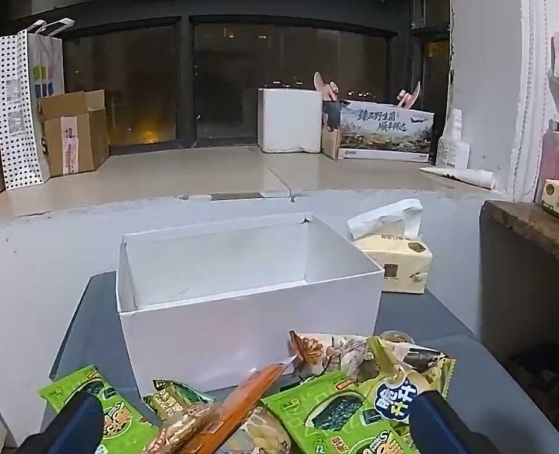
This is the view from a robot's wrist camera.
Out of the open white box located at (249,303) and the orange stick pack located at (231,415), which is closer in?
orange stick pack
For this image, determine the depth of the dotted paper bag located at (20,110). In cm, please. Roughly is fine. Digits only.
70
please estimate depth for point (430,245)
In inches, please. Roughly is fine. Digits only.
31
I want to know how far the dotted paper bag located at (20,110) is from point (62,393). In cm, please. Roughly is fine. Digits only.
71
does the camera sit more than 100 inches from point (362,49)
No
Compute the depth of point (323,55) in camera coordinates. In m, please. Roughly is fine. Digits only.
1.14
